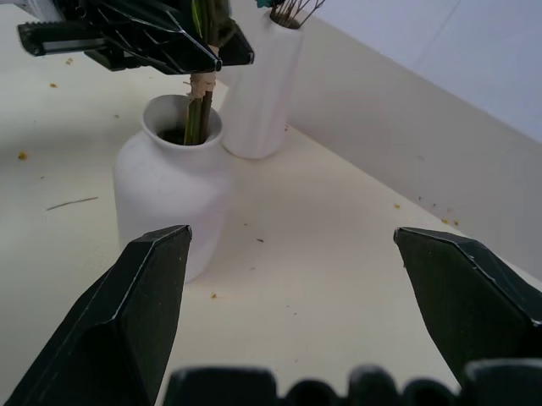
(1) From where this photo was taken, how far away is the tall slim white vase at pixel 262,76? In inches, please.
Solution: approximately 13.5 in
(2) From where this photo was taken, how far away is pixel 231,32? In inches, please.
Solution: approximately 6.1 in
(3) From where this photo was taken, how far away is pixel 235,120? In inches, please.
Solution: approximately 14.8 in
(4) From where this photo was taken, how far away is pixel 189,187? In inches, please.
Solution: approximately 8.1 in
